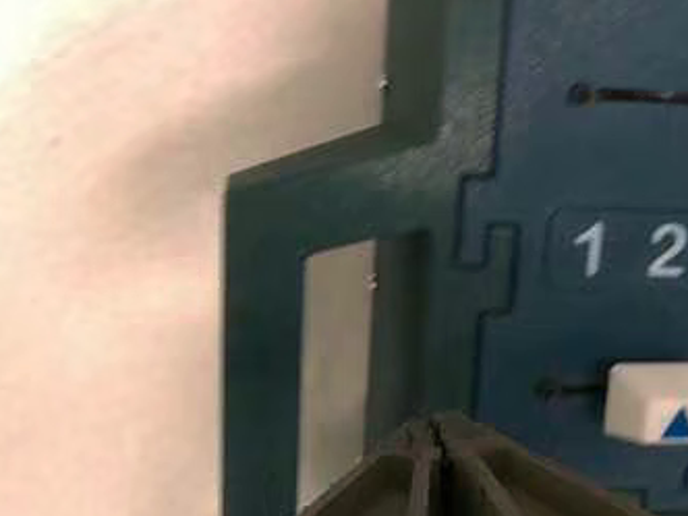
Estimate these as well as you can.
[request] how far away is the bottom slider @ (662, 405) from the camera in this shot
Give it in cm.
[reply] It's 15.9 cm away.
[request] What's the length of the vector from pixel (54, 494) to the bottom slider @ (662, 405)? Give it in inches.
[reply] That's roughly 7.1 in.
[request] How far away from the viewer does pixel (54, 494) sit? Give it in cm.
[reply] Depth: 26.1 cm.
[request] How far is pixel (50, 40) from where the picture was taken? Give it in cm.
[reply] I'd estimate 23.1 cm.
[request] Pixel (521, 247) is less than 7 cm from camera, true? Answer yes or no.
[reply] No
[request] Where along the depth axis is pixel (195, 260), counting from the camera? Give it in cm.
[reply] I'd say 24.8 cm.
